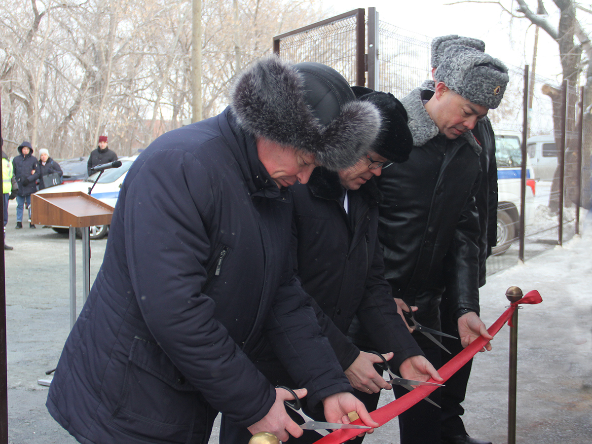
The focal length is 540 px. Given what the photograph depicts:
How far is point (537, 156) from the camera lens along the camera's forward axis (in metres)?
7.57

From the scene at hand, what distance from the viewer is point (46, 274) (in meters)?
7.22

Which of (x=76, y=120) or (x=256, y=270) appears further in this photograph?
(x=76, y=120)

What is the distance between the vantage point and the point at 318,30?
4.29 m

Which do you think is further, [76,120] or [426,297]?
[76,120]

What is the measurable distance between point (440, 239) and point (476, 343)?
0.47 meters

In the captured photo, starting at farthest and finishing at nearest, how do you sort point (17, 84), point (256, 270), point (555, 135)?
point (17, 84)
point (555, 135)
point (256, 270)

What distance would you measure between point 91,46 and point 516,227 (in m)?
21.7

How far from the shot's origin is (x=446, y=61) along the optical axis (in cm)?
223

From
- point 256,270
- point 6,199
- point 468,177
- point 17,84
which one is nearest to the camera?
point 256,270

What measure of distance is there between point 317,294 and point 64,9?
953 inches

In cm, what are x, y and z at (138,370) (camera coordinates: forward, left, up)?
(142, 41, -39)

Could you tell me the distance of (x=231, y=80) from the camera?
62.2 inches

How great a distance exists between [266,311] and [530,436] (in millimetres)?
2289

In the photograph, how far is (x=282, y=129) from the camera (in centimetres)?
141

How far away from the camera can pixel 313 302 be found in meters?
1.87

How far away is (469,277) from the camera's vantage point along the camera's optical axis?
245cm

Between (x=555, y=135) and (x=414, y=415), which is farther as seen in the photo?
(x=555, y=135)

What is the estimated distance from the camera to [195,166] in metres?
1.35

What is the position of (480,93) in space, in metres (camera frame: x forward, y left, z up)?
(2.12, -0.73, 0.51)

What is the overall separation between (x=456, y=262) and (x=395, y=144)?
875 millimetres

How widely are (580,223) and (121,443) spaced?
34.2 feet

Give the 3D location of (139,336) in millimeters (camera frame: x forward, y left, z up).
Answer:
(1401, 406, -296)
